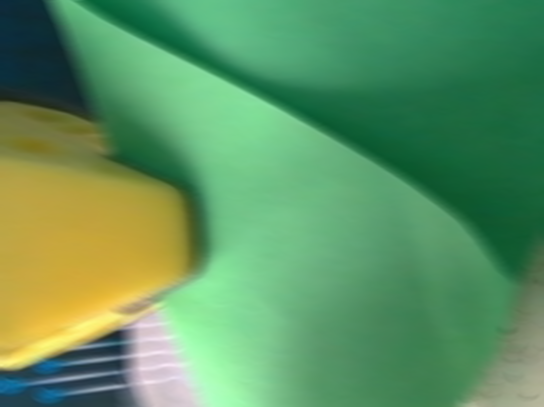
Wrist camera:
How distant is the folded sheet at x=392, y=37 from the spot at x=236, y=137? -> ~30 mm.
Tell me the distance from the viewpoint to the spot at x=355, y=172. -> ~103 mm.
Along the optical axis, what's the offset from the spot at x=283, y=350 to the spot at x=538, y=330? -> ~26 mm.
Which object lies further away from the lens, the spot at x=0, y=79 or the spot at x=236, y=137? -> The spot at x=0, y=79.
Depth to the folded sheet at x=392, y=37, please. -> ~100 mm.
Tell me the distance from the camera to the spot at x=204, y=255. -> ~115 mm.
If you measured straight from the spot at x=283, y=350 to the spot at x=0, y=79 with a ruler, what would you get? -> ~678 mm.
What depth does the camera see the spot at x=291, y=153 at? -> ~105 mm.
